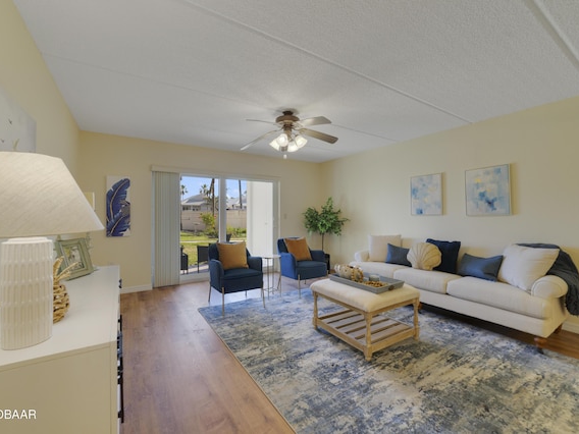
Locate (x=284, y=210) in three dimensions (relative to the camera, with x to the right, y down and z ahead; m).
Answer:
(-0.12, -0.15, 5.76)

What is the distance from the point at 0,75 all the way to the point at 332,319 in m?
3.27

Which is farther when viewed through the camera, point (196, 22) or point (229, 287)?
point (229, 287)

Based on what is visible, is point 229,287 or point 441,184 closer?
point 229,287

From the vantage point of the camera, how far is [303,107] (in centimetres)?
302

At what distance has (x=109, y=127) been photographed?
3.64 meters

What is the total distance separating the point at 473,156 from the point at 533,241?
4.30ft

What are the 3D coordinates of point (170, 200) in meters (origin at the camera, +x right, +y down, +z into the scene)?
(-2.13, -0.30, 4.45)

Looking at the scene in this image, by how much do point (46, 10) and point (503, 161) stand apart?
4728 mm

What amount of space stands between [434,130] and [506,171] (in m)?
1.11

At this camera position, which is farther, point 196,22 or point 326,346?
point 326,346

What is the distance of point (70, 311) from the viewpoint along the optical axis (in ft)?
4.21

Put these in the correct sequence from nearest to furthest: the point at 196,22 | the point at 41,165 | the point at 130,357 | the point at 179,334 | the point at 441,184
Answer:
the point at 41,165 → the point at 196,22 → the point at 130,357 → the point at 179,334 → the point at 441,184

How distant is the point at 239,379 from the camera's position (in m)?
1.98

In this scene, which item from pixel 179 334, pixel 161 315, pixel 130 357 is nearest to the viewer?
pixel 130 357

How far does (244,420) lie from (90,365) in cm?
109

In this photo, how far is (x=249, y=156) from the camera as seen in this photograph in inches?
206

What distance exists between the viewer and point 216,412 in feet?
5.42

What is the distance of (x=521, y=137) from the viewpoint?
3.23 m

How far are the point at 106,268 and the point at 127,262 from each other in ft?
5.87

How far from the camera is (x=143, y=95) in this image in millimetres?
2675

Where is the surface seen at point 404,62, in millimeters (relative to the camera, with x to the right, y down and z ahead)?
(973, -1317, 2184)

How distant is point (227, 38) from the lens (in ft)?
6.06
